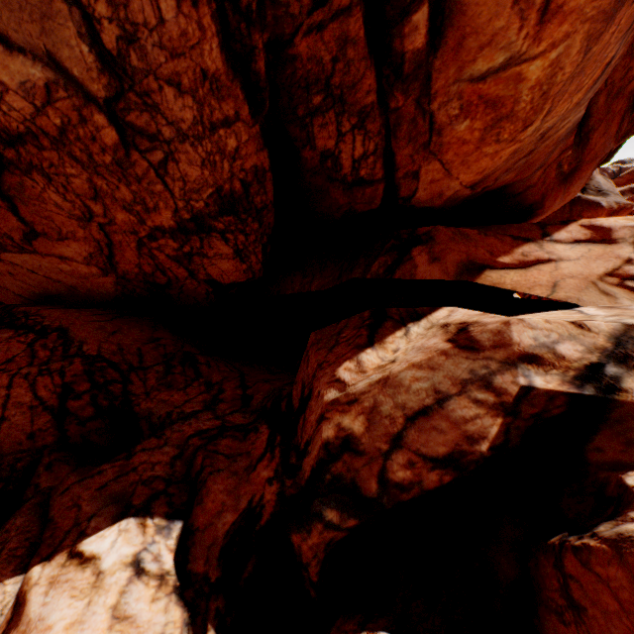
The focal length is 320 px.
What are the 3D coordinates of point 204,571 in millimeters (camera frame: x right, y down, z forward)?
(-1516, 3425, 4273)

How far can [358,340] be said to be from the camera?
16.4 ft

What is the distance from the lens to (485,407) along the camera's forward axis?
3439 mm

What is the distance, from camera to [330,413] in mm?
4254

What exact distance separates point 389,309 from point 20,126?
7.30 meters

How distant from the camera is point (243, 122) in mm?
5422

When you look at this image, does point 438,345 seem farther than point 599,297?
No

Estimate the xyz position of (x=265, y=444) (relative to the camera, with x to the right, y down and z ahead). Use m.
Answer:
(-0.84, 2.09, 5.20)

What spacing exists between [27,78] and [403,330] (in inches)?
295

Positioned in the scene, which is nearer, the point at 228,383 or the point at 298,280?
the point at 228,383

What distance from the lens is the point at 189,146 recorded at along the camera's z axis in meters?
5.78

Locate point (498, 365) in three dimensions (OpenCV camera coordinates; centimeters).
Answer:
(209, 55, 364)

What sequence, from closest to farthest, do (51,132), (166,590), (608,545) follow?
(608,545), (166,590), (51,132)

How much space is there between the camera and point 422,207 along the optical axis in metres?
7.32

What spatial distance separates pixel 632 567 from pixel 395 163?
257 inches

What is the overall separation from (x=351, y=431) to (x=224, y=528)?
7.59ft

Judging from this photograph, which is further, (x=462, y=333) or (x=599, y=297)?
(x=599, y=297)

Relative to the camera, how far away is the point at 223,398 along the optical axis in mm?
6566

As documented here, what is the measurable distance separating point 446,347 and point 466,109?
14.9ft

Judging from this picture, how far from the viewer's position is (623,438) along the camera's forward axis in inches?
117

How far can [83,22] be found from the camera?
486cm

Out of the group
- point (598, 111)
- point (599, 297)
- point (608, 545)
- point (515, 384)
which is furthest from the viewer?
point (598, 111)

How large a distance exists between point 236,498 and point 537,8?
814cm
